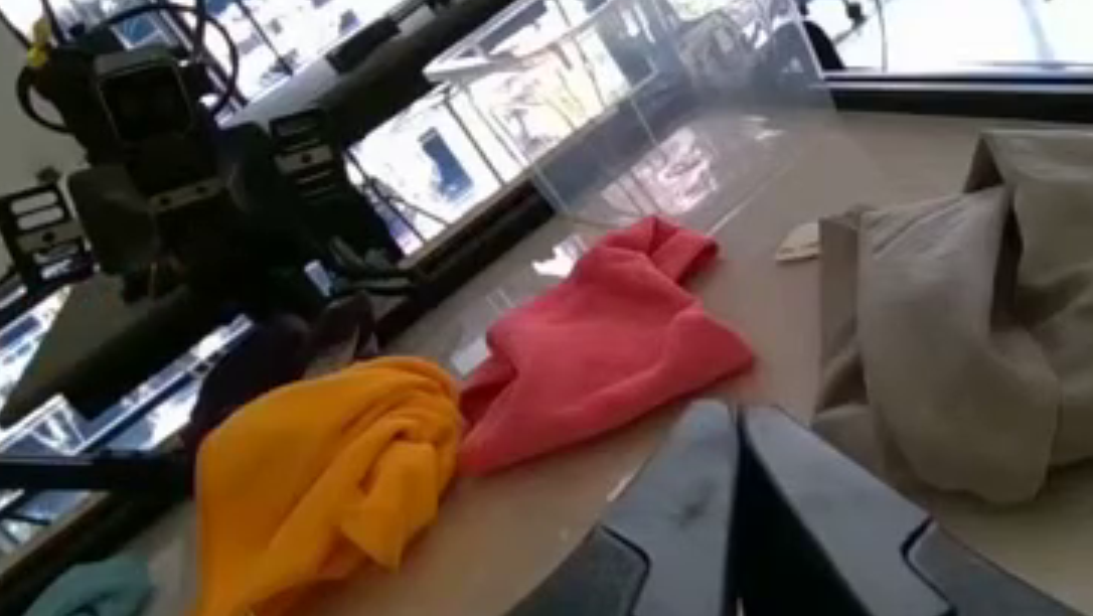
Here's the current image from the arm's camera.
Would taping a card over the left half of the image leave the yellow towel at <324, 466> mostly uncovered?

no

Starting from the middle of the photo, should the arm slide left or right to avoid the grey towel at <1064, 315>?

left

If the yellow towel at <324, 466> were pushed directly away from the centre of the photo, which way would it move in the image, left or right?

left

